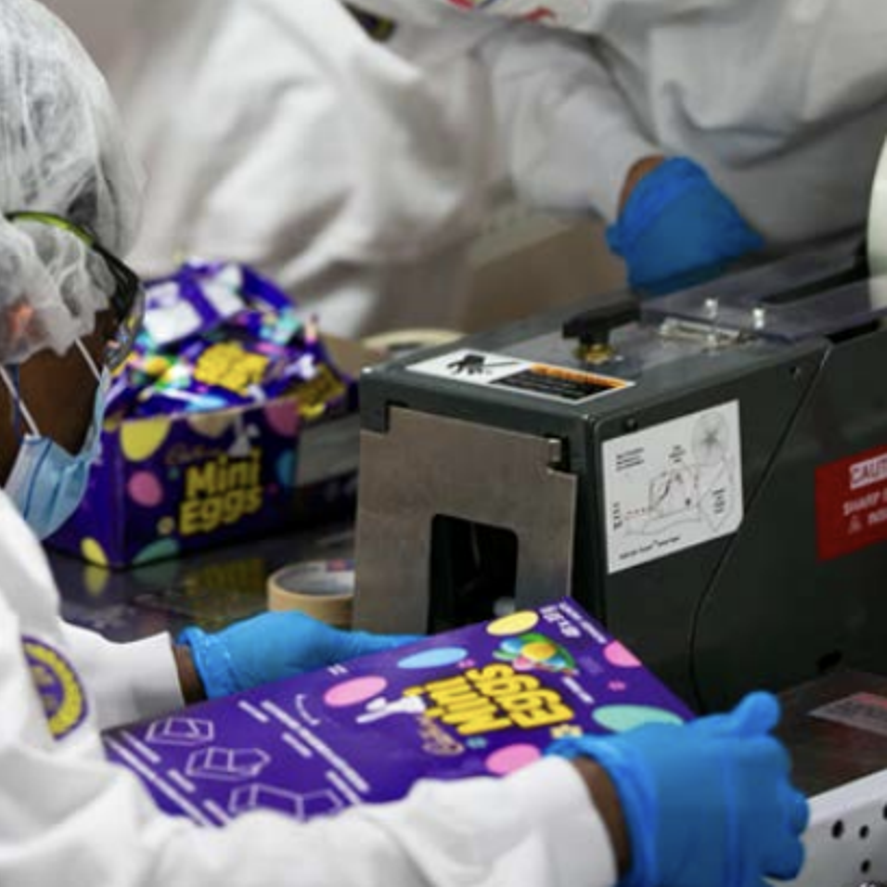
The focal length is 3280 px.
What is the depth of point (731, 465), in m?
2.001
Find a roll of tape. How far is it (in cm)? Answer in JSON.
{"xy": [315, 590], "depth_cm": 219.9}
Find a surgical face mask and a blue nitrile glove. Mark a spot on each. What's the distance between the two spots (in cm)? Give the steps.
Surgical face mask: at (50, 460), depth ≈ 186.3 cm
Blue nitrile glove: at (276, 649), depth ≈ 197.4 cm
Offset in the image plane ≈ 17.6 cm
Depth offset = 197.4 - 186.3 = 11.1 cm
Distance = √(offset in the image plane² + depth offset²) = √(17.6² + 11.1²) = 20.8 cm
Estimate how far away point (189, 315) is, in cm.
241.7
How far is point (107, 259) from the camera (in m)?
1.883
